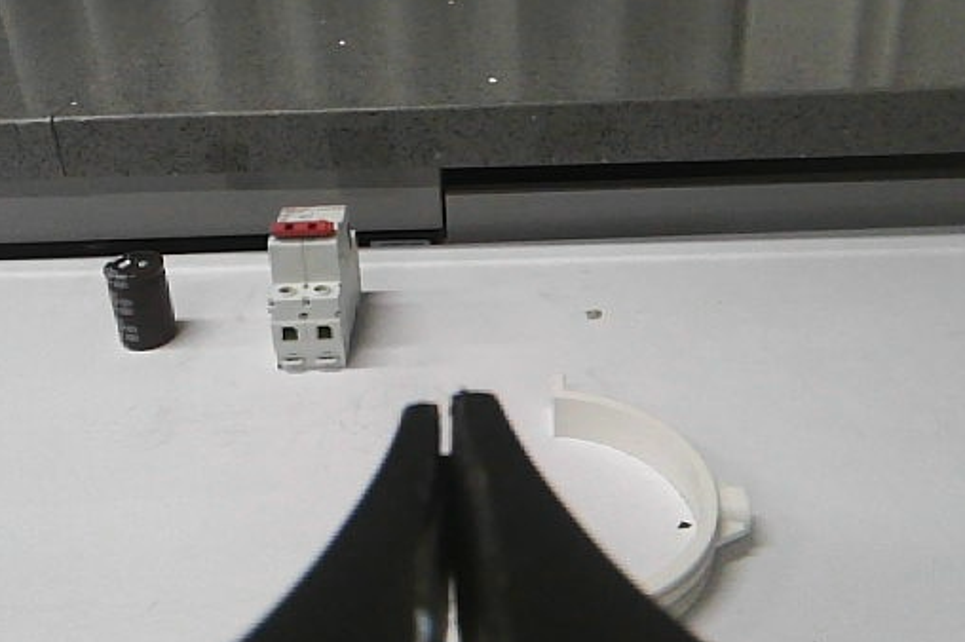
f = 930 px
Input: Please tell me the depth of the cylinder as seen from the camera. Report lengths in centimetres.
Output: about 48.6 cm
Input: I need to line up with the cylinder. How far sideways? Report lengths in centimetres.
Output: 16.3 cm to the left
